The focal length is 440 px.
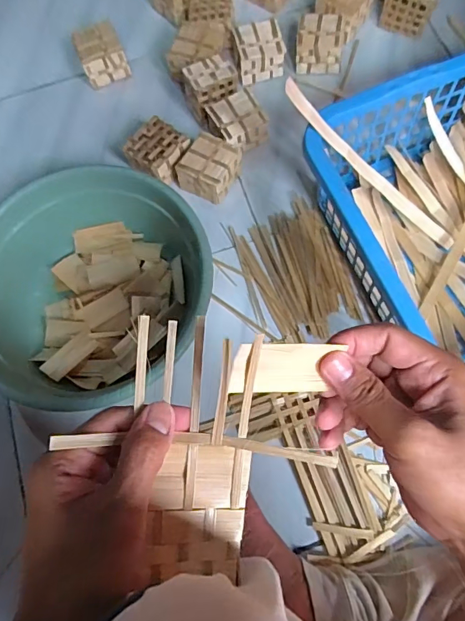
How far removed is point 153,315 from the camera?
57.3 centimetres

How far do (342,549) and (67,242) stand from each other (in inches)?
20.71

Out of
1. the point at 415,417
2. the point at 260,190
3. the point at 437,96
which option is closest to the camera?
the point at 415,417

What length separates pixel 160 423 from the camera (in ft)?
0.79

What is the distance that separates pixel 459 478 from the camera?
0.22 m

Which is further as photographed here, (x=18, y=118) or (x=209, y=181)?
(x=18, y=118)

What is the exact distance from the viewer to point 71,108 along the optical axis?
2.371 feet

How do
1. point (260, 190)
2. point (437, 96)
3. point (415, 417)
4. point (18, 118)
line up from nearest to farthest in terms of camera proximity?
point (415, 417)
point (437, 96)
point (260, 190)
point (18, 118)

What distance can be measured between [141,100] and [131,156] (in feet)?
0.50

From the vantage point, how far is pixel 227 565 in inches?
10.06

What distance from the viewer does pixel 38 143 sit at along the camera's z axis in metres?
0.71

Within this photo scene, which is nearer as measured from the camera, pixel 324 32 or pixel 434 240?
pixel 434 240

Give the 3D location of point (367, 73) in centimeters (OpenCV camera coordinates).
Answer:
(21.9, -38.3, 71.2)

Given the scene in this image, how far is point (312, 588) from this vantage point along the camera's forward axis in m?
0.46

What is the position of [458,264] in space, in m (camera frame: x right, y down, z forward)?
(0.298, -0.061, 0.579)

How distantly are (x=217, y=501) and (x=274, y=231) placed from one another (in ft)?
1.44

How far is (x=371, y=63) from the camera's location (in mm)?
717

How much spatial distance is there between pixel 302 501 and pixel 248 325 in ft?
0.75

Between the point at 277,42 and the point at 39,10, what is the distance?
429mm

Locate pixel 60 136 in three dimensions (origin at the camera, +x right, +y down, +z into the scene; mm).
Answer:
(-277, -280, 710)

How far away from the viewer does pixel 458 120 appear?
0.62 m

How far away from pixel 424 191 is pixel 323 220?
14.3 cm

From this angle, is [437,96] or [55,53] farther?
[55,53]
